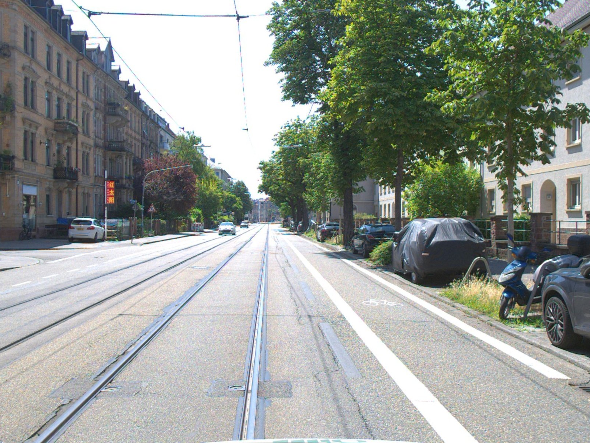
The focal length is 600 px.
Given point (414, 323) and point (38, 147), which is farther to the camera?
point (38, 147)

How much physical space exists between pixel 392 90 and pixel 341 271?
6.23 metres

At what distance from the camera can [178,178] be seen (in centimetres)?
6891

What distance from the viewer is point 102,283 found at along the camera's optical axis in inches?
571

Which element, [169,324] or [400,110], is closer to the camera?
[169,324]

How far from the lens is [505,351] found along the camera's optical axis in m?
7.72

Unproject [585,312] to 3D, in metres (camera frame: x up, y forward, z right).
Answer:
(-1.07, 7.37, 3.56)

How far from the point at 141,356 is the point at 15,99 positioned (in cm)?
3833

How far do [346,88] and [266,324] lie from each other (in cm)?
1484

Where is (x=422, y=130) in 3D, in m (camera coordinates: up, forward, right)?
(2.95, 20.36, 4.33)

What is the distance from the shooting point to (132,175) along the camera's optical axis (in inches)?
2602

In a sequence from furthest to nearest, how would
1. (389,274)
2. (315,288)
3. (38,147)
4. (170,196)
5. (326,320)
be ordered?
(170,196) → (38,147) → (389,274) → (315,288) → (326,320)

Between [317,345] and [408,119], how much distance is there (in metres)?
14.3

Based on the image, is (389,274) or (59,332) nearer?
(59,332)

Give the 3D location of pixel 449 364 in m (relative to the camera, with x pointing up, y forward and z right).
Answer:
(-1.56, 6.86, 1.78)

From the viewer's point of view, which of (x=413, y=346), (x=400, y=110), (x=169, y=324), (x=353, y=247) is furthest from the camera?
(x=353, y=247)

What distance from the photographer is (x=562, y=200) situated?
30.3 m

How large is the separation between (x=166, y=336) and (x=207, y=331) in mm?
586

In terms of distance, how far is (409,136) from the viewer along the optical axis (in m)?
22.7

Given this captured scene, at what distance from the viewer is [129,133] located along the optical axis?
7330 cm

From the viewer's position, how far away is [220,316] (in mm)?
9779

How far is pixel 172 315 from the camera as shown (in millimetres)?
9697

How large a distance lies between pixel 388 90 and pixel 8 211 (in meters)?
29.7
